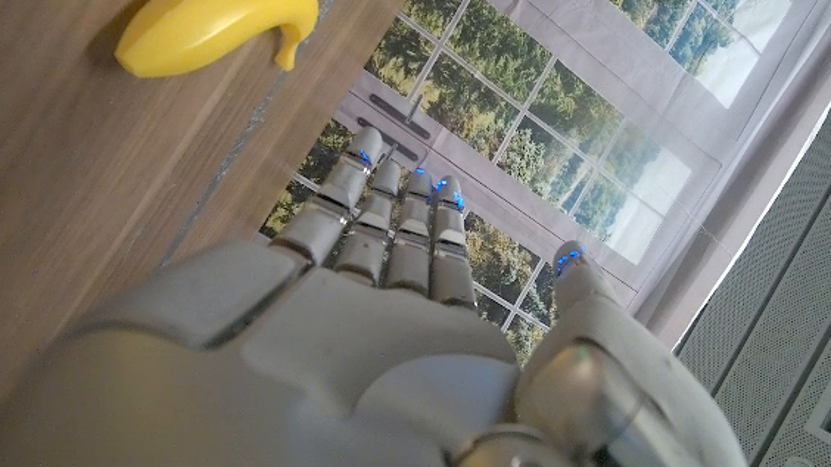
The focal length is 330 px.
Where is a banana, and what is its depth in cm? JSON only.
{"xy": [220, 13], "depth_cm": 17.5}
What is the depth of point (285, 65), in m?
0.30
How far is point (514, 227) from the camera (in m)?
0.69
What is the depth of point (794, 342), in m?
1.13
